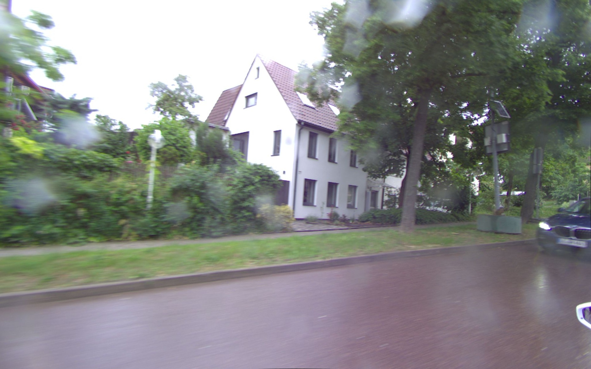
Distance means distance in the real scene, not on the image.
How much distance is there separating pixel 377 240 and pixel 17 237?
843cm

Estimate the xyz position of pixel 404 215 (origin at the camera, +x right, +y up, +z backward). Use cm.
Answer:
(309, -78, -875)

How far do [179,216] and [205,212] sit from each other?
2.53 ft

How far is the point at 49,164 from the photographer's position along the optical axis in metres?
9.26

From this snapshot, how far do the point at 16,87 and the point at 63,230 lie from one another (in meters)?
3.97

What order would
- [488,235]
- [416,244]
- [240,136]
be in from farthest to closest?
1. [240,136]
2. [488,235]
3. [416,244]

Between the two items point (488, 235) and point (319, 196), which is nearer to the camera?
point (488, 235)

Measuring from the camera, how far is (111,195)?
8.10 metres

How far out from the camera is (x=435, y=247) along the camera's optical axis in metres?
7.08

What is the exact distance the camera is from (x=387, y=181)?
21.6m

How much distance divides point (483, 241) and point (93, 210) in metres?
10.3

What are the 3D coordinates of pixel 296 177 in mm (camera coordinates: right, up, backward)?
(-53, 466, -16197)

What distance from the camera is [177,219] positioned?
9393 mm

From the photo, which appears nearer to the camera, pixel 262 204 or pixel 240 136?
pixel 262 204

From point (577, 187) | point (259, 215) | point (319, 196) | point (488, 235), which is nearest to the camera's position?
point (488, 235)

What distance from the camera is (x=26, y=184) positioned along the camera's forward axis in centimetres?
779

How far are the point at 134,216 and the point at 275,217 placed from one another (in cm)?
468

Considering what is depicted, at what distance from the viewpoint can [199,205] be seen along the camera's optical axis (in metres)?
9.25

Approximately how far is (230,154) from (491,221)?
35.4 feet

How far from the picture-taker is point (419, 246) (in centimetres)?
693

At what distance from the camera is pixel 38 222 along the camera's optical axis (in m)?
7.38

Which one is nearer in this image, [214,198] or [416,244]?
[416,244]

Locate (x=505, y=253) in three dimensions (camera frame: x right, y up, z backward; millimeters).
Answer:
(4806, -1492, -7011)
